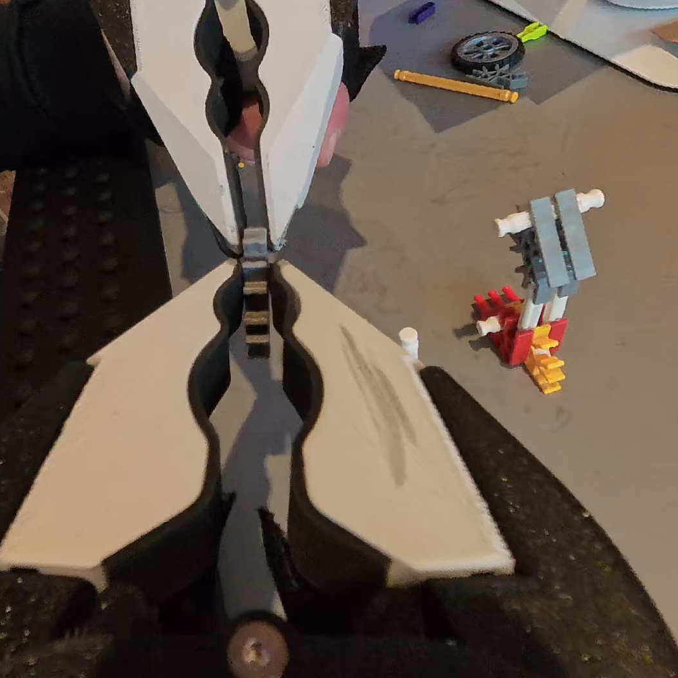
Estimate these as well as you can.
What's the distance from my viewpoint to the grey table at column 650, row 472 (centimetres)? Reply in plain English.
In this image, the depth of the grey table at column 650, row 472 is roughly 19.4 centimeters.
Which object lies further away from the lens, point column 352, row 212 or the wheel at column 486, row 50? Reply in plain English.
Comparing the wheel at column 486, row 50 and point column 352, row 212, the more distant object is the wheel at column 486, row 50.
Please tell me the depth of the yellow rod at column 455, row 87 as seen from the camera. [centimetres] Reply in plain English.
The distance from the camera to the yellow rod at column 455, row 87 is 34.5 centimeters.
Say whether point column 613, row 105 sits closer to the lens than point column 93, row 378 does.
Nope.
Find the depth of point column 433, row 251. [centimetres] Reply in plain English.
The estimated depth of point column 433, row 251 from the camera is 26.8 centimeters.
How far from the camera would you say point column 383, row 137 is (centimetres)? Reply in plain English.
The photo places point column 383, row 137 at a depth of 33.1 centimeters.
What's the z-distance of point column 196, row 25 from the camera (centimetres)? Reply in plain English.
From the viewpoint of this photo, point column 196, row 25 is 15.0 centimeters away.
Find the depth of point column 634, row 264. [centimetres] Reply in plain English.
The scene depth at point column 634, row 264 is 24.8 centimeters.
